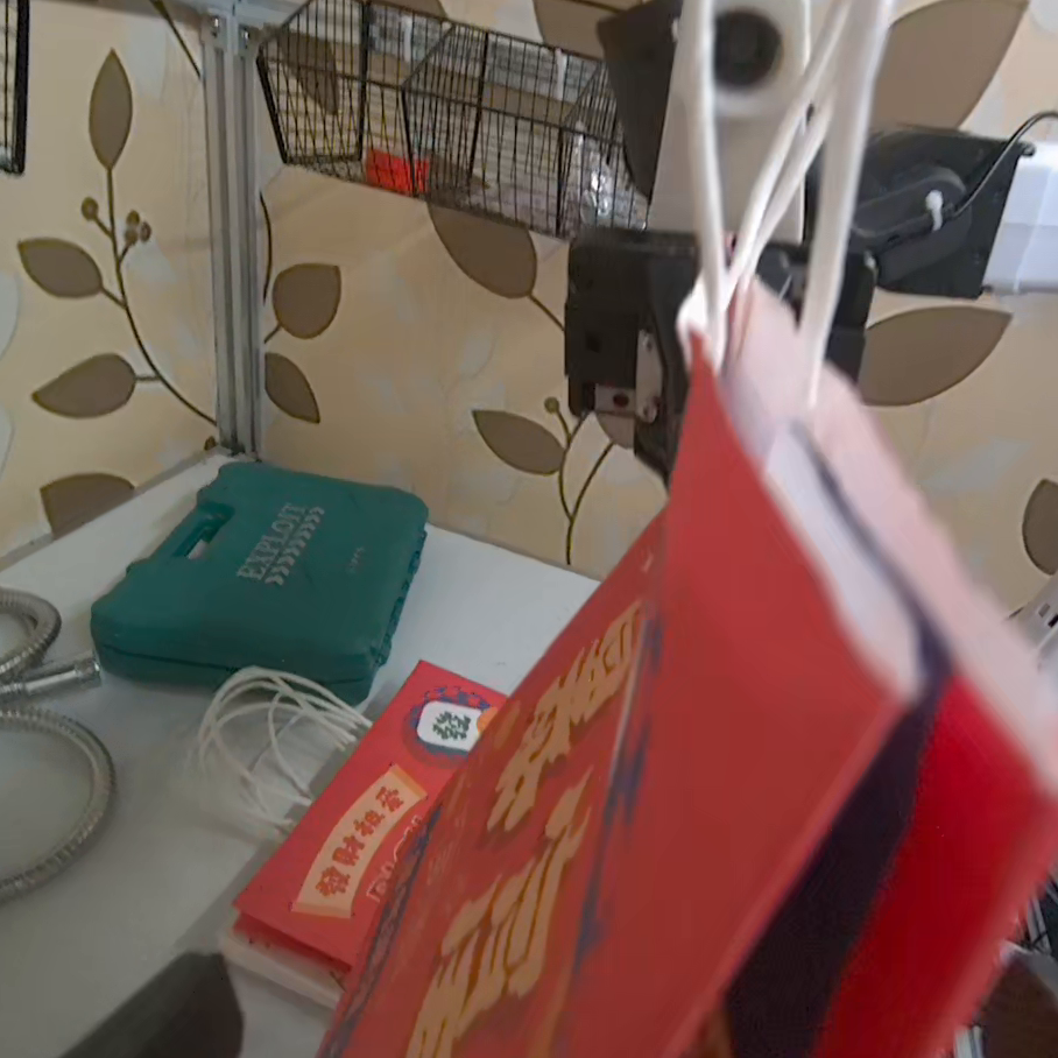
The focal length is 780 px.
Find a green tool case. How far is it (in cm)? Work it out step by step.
Position in the image: (272, 586)
Opposite edges: (142, 560), (400, 609)
Apparent size = √((400 − 142)² + (609 − 560)²) = 263 px
Actual size ≈ 19.0 cm
Depth = focal length × actual size / apparent size = 780 × 19.0 / 263 = 56.3 cm
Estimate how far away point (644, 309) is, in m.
0.261
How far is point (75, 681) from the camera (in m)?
0.523
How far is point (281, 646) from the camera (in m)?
0.547
